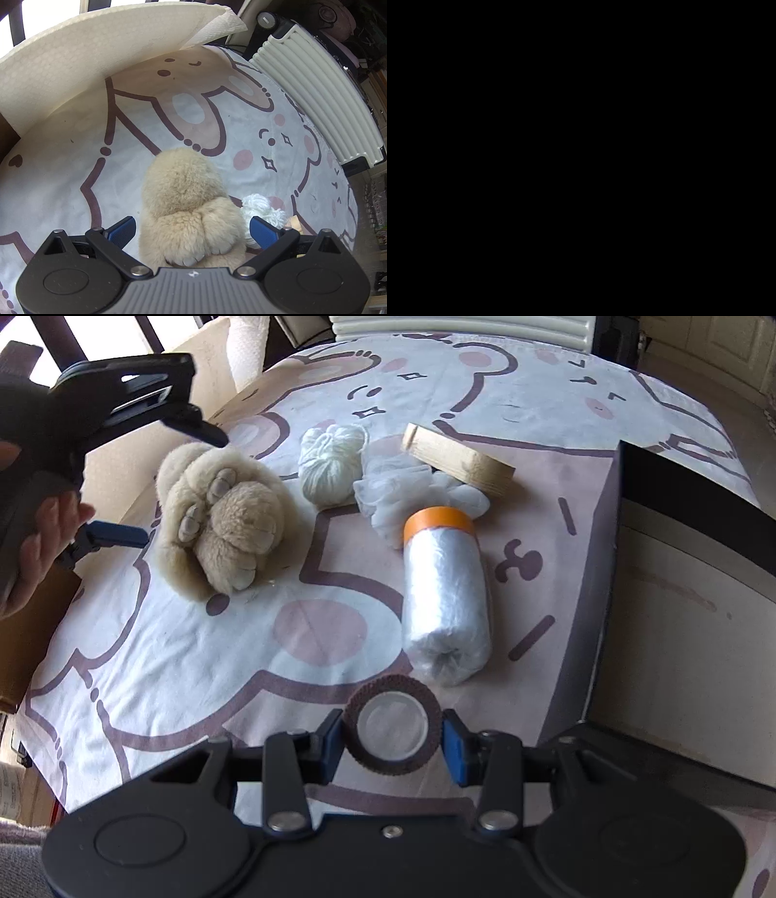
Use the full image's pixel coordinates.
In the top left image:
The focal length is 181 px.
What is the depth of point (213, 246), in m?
0.148
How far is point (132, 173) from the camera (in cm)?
20.9
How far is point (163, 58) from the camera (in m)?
0.308
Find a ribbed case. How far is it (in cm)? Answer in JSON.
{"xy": [314, 96], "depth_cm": 36.0}
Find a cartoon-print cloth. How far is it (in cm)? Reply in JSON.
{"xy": [60, 193], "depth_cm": 16.9}
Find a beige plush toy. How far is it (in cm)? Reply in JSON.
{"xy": [184, 183], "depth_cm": 14.8}
